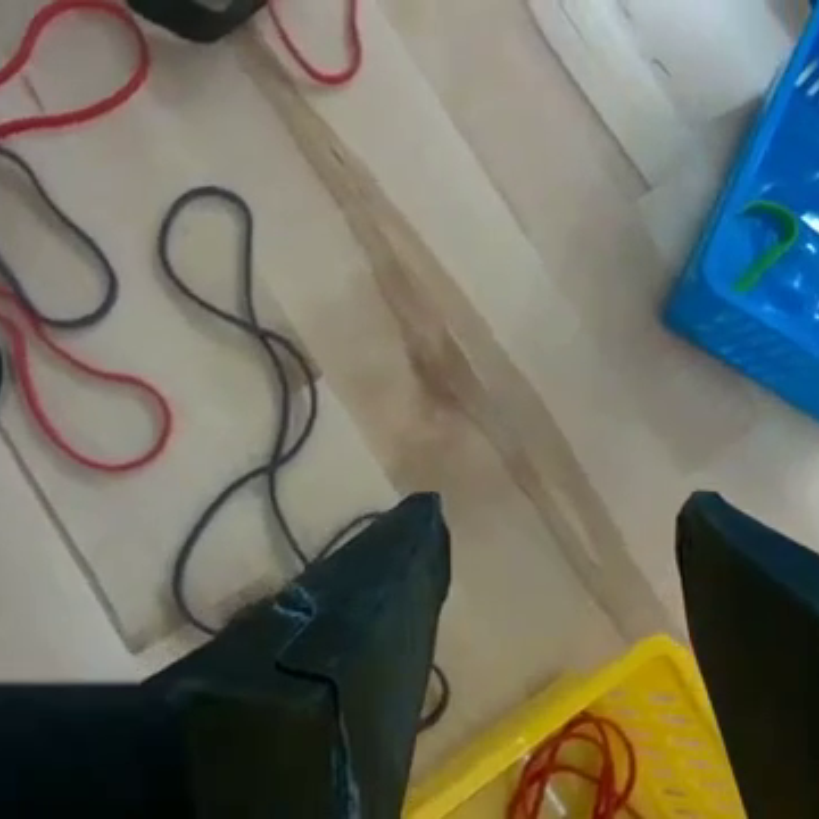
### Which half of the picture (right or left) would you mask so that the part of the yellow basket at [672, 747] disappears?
Right.

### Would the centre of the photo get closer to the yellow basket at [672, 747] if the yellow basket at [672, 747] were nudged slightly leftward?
Yes.

